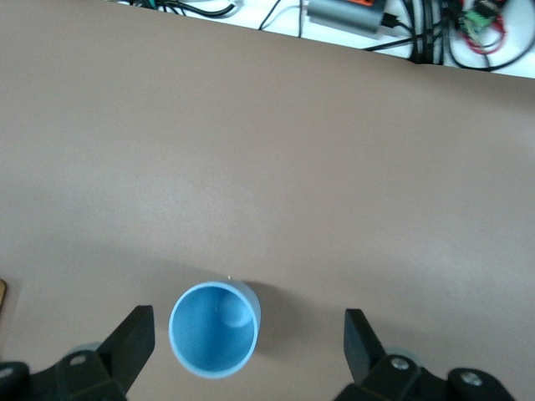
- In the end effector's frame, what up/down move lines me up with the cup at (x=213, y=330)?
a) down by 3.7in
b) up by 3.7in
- a
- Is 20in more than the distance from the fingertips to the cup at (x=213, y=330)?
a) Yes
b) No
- a
